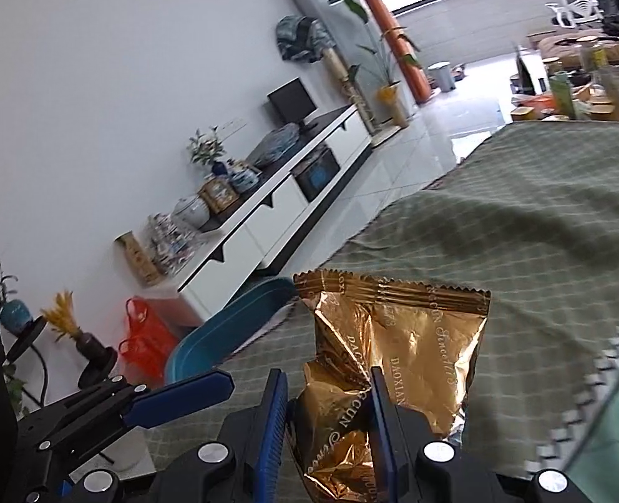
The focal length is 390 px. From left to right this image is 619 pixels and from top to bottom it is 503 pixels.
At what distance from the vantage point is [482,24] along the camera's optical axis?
11.785 ft

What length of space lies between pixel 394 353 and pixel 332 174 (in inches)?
92.74

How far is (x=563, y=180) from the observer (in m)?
0.231

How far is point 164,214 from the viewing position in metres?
1.835

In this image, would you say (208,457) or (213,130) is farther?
(213,130)

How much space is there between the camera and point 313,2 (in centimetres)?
279.3

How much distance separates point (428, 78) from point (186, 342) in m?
3.883

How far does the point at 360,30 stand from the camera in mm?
2887

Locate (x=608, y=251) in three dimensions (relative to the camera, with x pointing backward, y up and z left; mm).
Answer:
(-170, 4, -170)

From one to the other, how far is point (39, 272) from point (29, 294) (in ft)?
0.349

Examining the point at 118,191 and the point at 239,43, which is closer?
the point at 118,191

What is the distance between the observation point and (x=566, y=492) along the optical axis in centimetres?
5.1

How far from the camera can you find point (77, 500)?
5.3 cm

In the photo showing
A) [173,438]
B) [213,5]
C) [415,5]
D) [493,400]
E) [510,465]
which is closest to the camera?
[510,465]

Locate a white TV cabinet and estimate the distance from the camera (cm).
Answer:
(267, 221), 198.4 cm

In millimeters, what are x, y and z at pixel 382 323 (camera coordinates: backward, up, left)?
(-122, -23, -24)

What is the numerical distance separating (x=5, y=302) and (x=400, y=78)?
334.8 centimetres

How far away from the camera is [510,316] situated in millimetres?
176
